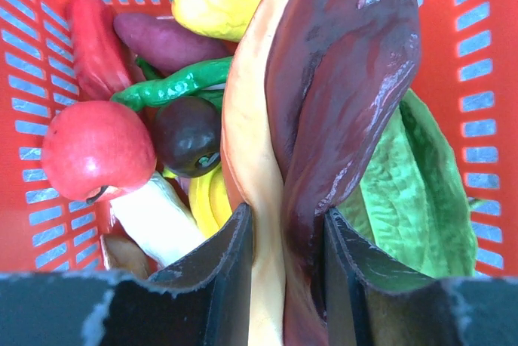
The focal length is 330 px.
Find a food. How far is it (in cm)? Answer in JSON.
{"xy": [98, 152], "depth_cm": 21.9}
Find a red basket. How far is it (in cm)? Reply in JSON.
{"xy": [488, 87], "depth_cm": 18.2}
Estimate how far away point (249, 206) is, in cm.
14.3
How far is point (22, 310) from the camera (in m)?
0.032
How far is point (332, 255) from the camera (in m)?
0.086
